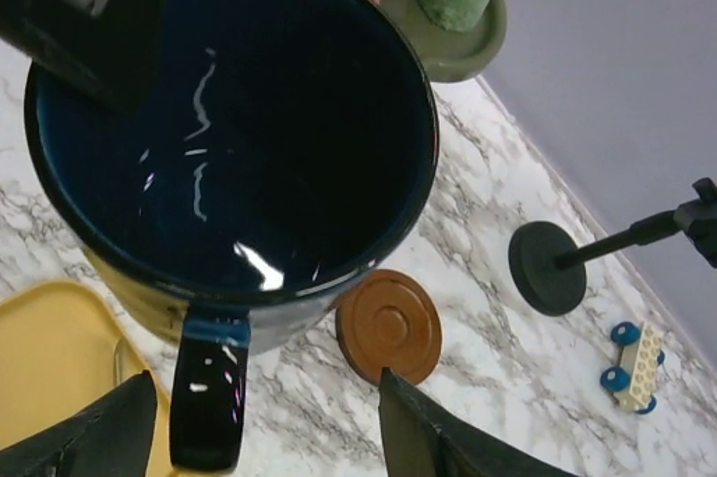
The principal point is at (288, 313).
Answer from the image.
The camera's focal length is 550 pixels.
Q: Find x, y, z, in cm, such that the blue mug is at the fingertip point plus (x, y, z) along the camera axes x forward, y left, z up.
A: (3.4, 1.3, 5.5)
